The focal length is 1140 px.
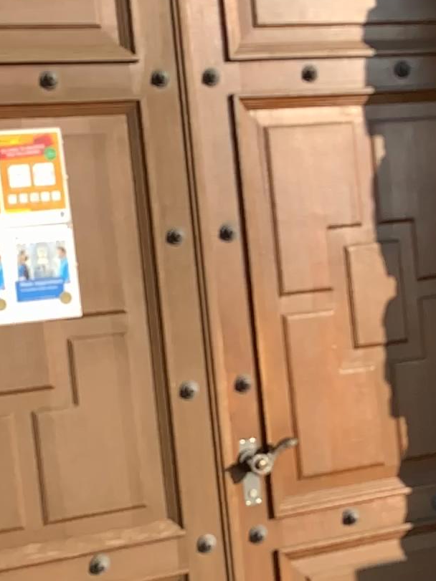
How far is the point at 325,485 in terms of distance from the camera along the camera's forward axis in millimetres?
3947

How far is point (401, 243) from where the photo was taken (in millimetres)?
4061

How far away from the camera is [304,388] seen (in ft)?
12.9

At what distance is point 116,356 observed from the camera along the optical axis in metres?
3.69

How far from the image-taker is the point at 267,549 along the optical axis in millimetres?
3869

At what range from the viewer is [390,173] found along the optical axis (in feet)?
13.3

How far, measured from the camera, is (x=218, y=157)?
3.82m

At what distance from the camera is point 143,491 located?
3.72 m

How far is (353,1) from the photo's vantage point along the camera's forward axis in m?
3.98
